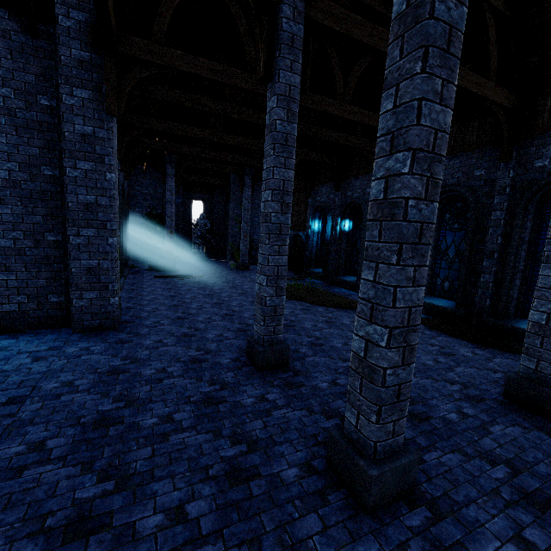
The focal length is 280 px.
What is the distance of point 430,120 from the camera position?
94.6 inches

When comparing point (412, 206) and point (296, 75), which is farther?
point (296, 75)

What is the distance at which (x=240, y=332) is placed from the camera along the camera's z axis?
301 inches

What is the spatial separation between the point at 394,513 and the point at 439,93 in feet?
13.4

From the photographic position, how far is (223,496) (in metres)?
2.92

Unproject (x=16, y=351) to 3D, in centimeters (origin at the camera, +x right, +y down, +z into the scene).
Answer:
(-548, 161, 583)

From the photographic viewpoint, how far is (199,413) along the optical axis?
4.20 m

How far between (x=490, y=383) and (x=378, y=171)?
5.56 metres

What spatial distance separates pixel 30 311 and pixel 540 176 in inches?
545

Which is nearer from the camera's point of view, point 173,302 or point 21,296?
point 21,296

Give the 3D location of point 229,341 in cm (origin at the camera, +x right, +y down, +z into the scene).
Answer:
(-117, 168, 701)

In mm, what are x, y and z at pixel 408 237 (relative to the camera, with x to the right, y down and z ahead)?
(1227, -353, 2541)

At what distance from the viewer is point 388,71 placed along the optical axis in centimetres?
260

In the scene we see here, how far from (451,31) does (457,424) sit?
5022 mm

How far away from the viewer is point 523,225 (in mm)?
7855

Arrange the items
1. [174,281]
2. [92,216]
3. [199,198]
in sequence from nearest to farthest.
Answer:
[92,216]
[174,281]
[199,198]

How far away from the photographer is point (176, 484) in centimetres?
302

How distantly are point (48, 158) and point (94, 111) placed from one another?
158cm

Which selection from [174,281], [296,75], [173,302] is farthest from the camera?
[174,281]

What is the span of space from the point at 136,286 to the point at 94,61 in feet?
28.4

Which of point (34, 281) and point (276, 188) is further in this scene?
point (34, 281)

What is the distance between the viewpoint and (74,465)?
3.18 m

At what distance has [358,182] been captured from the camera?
14039 mm
